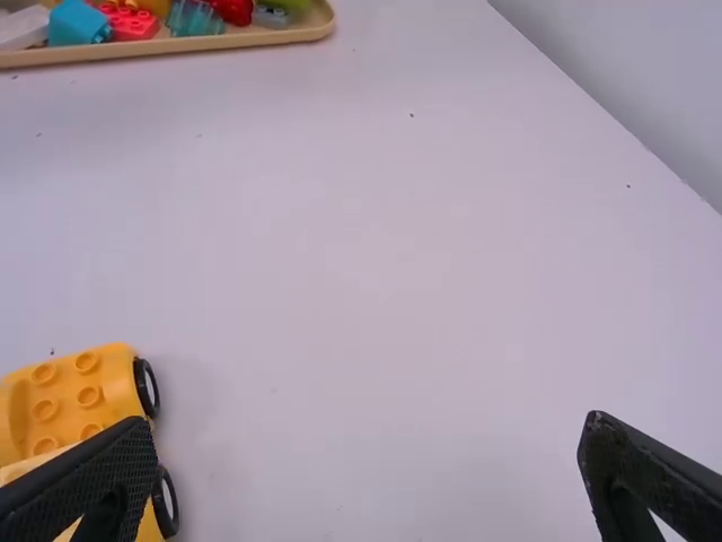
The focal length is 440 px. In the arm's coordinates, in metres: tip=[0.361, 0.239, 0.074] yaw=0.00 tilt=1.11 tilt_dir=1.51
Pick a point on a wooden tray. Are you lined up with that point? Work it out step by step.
Wooden tray: at (317, 25)
Spot straight below the gripper: (335, 520)
Error right in the picture: about -0.031 m
Error up in the picture: about 0.406 m
Picture right, in the arm's axes = (cos(yaw), sin(yaw)) = (cos(0.00), sin(0.00)) = (1.000, 0.000)
Picture up, in the arm's axes = (-sin(yaw), cos(yaw)) = (0.000, 1.000)
Move = error right * picture right + error up * picture up = -0.031 * (1.000, 0.000) + 0.406 * (0.000, 1.000) = (-0.031, 0.406) m
Goal = tip + move = (0.361, 0.239) + (-0.031, 0.406) = (0.330, 0.645) m
Length of the move = sqrt((-0.031)^2 + 0.406^2) = 0.407 m
Lined up (within 0.02 m)? 0.407 >= 0.02, so no
